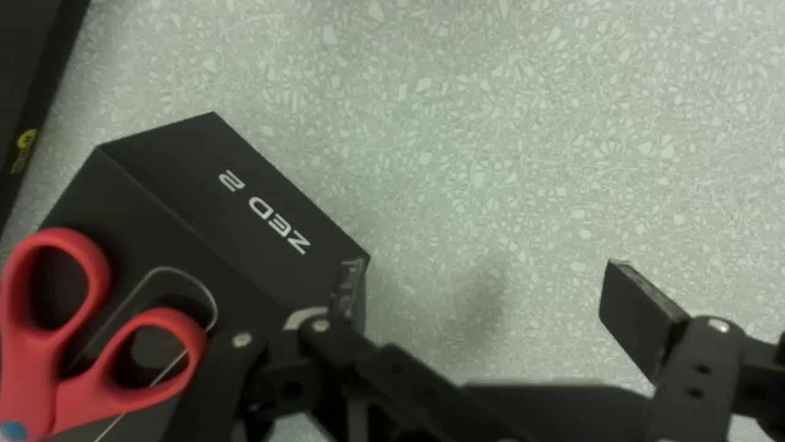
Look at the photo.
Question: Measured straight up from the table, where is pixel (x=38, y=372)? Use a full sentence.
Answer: Pixel (x=38, y=372) is 3.3 in above the table.

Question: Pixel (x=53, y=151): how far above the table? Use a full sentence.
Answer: Pixel (x=53, y=151) is 0.0 in above the table.

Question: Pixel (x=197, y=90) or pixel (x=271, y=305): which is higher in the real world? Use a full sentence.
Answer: Of pixel (x=197, y=90) and pixel (x=271, y=305), pixel (x=271, y=305) is higher.

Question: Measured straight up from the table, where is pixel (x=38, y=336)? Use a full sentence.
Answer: Pixel (x=38, y=336) is 3.3 in above the table.

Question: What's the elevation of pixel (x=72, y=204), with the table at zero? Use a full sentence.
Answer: Pixel (x=72, y=204) is 2.9 in above the table.

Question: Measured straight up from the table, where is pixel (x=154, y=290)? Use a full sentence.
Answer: Pixel (x=154, y=290) is 3.0 in above the table.

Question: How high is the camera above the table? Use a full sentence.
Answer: The lens's height over the table is 7.8 in.

